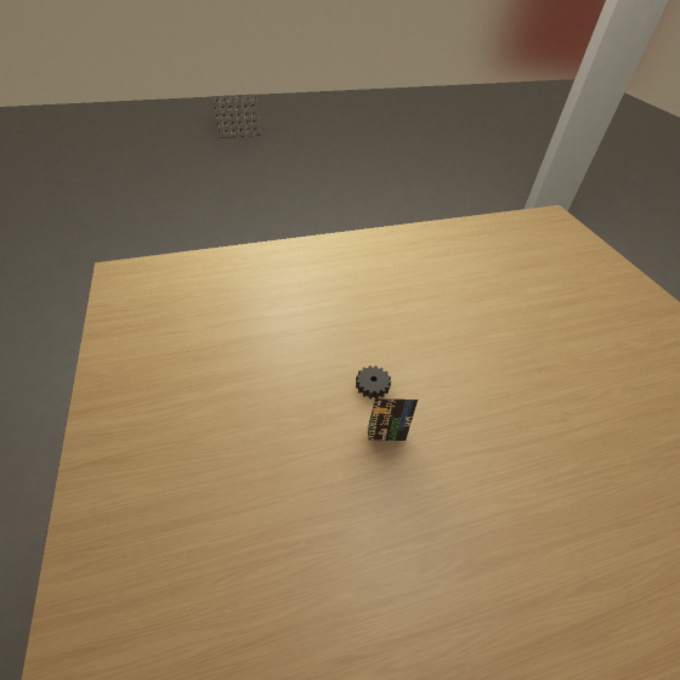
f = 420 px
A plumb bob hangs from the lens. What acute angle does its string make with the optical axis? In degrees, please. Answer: 43 degrees.
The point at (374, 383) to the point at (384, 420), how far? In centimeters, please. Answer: 9 cm.
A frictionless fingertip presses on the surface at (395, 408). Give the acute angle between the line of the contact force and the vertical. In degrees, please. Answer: 90 degrees.
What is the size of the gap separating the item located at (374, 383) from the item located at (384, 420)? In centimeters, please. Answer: 5 cm.
